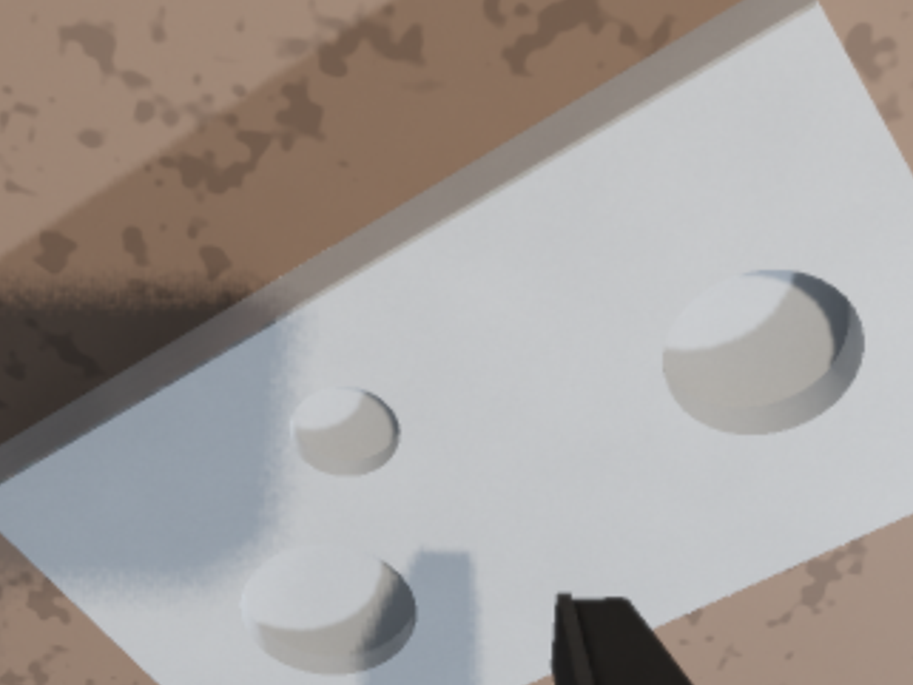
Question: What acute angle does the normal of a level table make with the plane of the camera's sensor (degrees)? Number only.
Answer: 57

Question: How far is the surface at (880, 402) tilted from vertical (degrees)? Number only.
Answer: 90

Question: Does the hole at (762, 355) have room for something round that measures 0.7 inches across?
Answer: yes

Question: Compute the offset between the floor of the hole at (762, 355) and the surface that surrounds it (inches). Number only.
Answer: 0.3

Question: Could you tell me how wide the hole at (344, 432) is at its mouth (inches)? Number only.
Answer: 0.6

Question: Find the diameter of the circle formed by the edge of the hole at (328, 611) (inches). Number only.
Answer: 1.1

